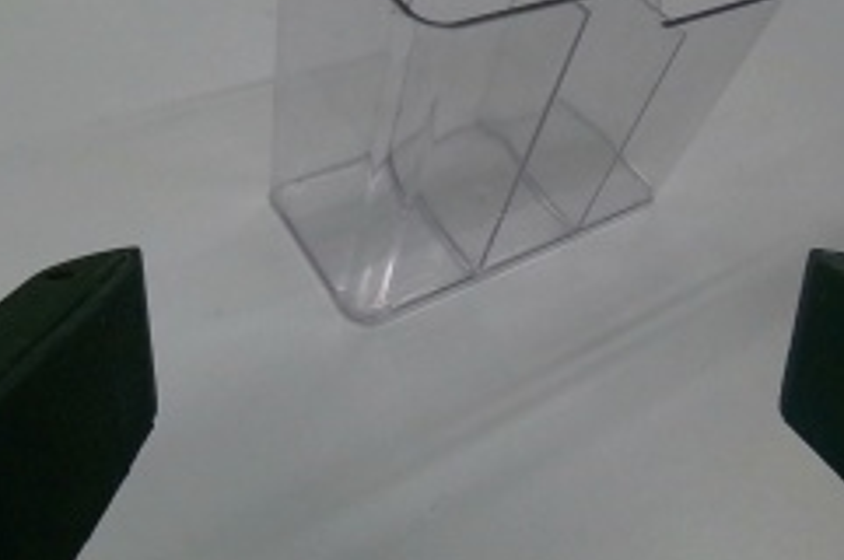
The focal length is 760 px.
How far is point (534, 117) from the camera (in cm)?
17.8
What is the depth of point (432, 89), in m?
0.148
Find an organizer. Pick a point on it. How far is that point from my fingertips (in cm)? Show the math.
Where the fingertips would meet: pixel (489, 323), depth ≈ 11.2 cm
Organizer: pixel (499, 75), depth ≈ 15.6 cm
Ahead = object depth - fingertip depth = 15.6 - 11.2 = 4.4 cm
Right of the fingertips ≈ 0.6 cm
Down from the fingertips ≈ -4.9 cm
Distance = √(ahead² + right² + down²) = √(4.4² + 0.6² + (-4.9)²) = 6.6 cm
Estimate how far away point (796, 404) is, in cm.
9.9
